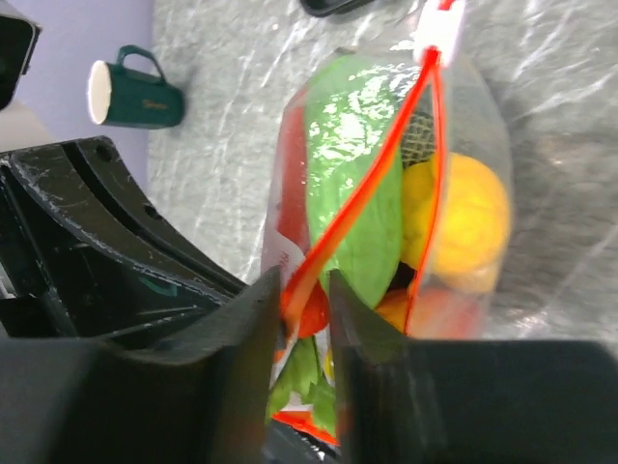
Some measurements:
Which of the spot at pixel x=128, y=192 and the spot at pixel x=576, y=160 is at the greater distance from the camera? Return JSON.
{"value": "spot at pixel x=576, y=160"}

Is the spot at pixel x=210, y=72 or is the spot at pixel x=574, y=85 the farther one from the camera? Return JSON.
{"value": "spot at pixel x=210, y=72"}

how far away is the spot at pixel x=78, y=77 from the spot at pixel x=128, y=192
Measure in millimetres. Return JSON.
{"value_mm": 586}

